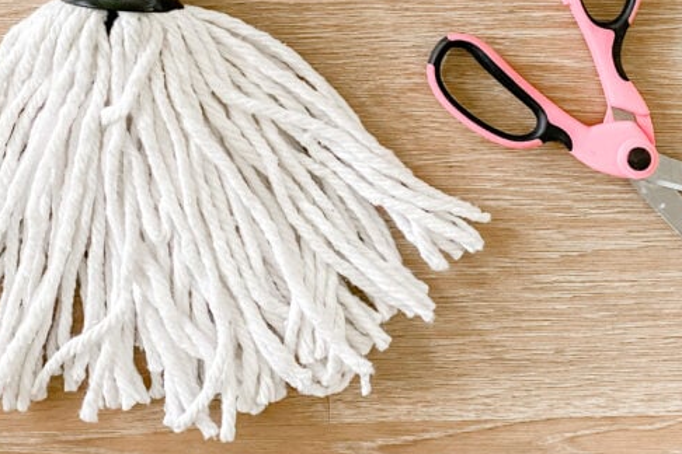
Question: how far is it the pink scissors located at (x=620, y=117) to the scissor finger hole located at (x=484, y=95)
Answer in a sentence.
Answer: The distance of the pink scissors located at (x=620, y=117) from the scissor finger hole located at (x=484, y=95) is about 7.5 cm.

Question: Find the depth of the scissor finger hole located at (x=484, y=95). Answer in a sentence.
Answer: From the viewpoint of this photo, the scissor finger hole located at (x=484, y=95) is 93.4 cm away.

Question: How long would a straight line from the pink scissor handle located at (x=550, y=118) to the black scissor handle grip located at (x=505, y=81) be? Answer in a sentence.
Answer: The Euclidean distance from the pink scissor handle located at (x=550, y=118) to the black scissor handle grip located at (x=505, y=81) measures 3.1 cm.

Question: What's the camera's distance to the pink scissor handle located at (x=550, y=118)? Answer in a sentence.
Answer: The estimated depth of the pink scissor handle located at (x=550, y=118) from the camera is 91.0 cm.

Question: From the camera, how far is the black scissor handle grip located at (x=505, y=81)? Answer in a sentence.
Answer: The z-distance from the camera to the black scissor handle grip located at (x=505, y=81) is 91.1 cm.

